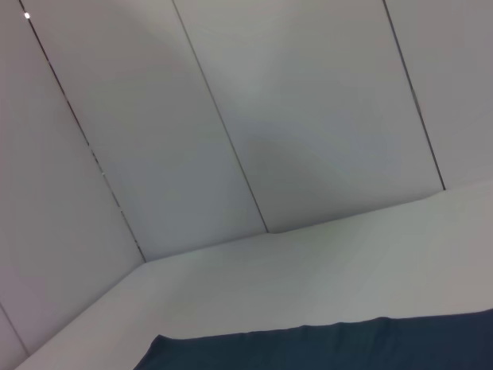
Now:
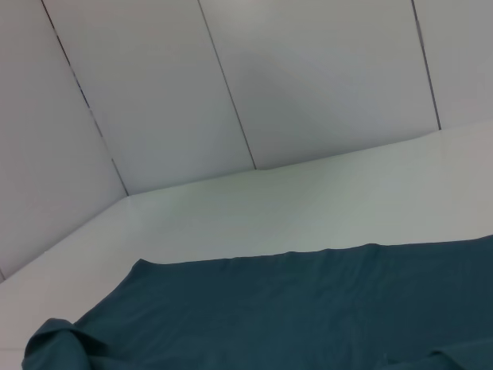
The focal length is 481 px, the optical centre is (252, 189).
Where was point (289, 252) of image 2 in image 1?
[303, 326]
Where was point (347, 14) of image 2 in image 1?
[345, 86]
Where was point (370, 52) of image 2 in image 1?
[370, 120]
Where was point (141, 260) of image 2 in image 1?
[159, 336]
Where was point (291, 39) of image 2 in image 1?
[294, 110]
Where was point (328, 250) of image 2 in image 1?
[340, 323]
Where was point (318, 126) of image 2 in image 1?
[325, 190]
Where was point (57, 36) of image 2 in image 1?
[75, 115]
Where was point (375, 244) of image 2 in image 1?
[386, 318]
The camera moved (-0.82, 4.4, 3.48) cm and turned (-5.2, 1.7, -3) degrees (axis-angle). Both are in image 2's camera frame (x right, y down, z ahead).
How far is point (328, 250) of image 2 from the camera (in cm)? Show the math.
Match in image 1: (340, 323)
Lens distortion: small
With the camera's turn undone = (340, 323) rotated by (5.2, -1.7, 3) degrees = (318, 280)
Parallax in y = 280 - 250 = 30 px
Pixels from centre = 280 - 189 = 91 px
Depth = (focal length * move down - pixels from centre * move ahead) / parallax = (481 * 4.4 - 91 * 3.48) / 30 = (2116.4 - 316.68) / 30 = 1799.72 / 30 = 60.0 cm
